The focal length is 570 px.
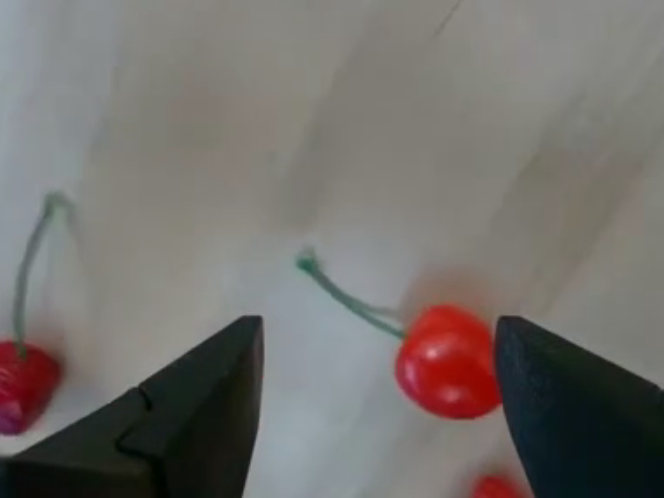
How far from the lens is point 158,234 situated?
0.138 metres

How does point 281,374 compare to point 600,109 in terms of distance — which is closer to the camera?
point 600,109

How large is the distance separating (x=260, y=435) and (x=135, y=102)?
0.299 feet

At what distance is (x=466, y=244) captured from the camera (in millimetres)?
129

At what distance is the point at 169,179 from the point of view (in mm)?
132

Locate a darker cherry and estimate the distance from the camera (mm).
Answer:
[9, 386], 140 mm

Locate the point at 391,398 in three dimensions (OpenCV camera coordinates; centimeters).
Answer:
(1.5, 3.8, 14.5)

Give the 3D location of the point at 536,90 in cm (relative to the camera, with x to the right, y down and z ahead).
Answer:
(4.2, -3.3, 11.6)

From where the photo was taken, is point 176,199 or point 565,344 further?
point 176,199

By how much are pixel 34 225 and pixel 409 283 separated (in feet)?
0.306

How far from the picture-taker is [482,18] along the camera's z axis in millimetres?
113

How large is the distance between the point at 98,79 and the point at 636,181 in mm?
120

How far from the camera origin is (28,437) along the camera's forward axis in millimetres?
165

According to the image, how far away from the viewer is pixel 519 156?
12.1 centimetres

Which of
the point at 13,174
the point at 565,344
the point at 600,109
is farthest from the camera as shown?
the point at 13,174

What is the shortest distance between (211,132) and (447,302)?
0.067 metres

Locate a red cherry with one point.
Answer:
[449, 362]

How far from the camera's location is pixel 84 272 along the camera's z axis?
0.472 ft

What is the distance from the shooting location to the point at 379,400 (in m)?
0.146
